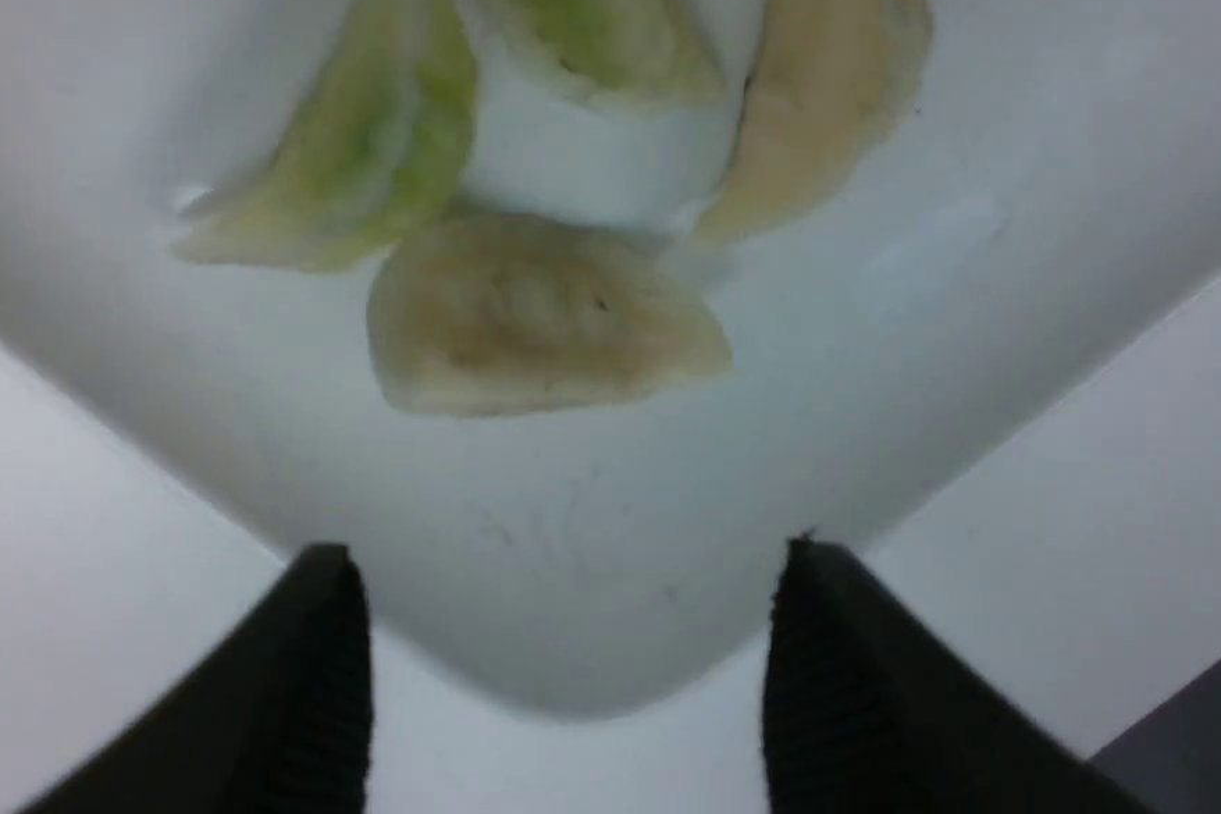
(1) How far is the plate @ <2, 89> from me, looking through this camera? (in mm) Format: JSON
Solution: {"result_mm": 169}
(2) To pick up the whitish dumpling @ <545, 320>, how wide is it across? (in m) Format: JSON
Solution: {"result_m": 0.030}
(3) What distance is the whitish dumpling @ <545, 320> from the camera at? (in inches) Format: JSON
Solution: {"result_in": 7.3}
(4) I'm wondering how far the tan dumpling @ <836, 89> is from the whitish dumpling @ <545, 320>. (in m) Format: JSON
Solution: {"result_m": 0.054}
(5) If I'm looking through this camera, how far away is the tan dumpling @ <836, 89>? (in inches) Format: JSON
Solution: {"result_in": 7.1}
